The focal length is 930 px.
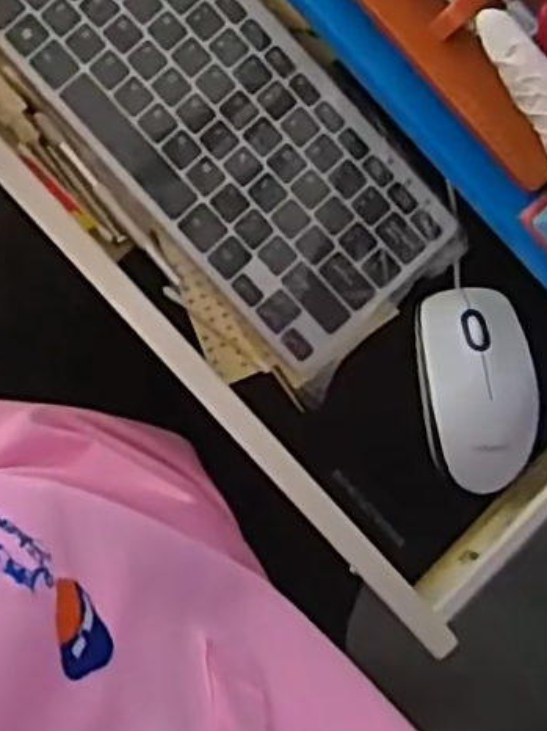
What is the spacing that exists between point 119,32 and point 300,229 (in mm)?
142

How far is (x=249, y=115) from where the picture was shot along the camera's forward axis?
48.1cm

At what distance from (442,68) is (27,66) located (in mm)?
215

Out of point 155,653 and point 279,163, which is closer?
point 155,653

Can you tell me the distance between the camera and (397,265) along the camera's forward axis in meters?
0.50

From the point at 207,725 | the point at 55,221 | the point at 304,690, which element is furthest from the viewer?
the point at 55,221

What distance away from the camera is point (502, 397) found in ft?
1.60

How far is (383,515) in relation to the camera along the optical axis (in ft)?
1.70

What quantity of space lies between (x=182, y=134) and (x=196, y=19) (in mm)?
61

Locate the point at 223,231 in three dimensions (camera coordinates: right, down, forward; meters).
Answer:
(-0.027, -0.072, 0.488)

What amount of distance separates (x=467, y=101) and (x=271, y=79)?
0.11 metres

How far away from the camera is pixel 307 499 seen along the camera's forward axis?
1.558ft

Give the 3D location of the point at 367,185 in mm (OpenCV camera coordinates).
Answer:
(50, -96, 490)

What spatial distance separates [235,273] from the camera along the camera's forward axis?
1.617 feet

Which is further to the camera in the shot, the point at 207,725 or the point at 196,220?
the point at 196,220

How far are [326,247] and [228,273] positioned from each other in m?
0.05

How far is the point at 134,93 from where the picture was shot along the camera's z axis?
18.73 inches

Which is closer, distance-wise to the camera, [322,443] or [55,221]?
[55,221]

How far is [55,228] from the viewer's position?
45.0cm

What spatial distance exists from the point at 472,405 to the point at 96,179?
0.745 feet

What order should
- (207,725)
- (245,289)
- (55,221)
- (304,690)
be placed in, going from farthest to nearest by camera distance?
(245,289), (55,221), (304,690), (207,725)

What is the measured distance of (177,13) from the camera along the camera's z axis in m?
0.47

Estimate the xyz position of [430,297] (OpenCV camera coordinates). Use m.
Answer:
(0.084, -0.038, 0.500)
